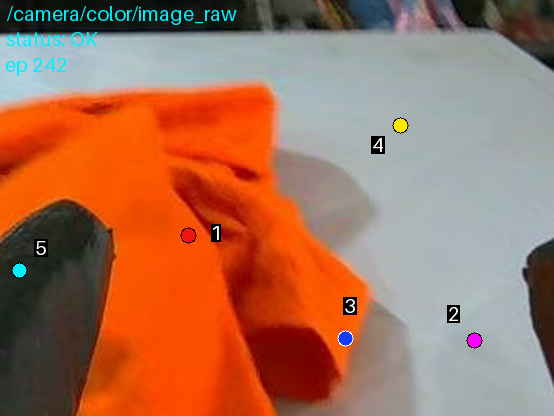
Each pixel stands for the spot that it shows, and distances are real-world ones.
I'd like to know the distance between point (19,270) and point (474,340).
about 237 millimetres

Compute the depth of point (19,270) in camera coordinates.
about 76 millimetres

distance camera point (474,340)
about 280 millimetres

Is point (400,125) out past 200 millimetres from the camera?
yep

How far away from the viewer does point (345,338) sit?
about 242 millimetres

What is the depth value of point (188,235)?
about 211 millimetres

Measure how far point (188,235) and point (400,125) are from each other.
about 335 millimetres

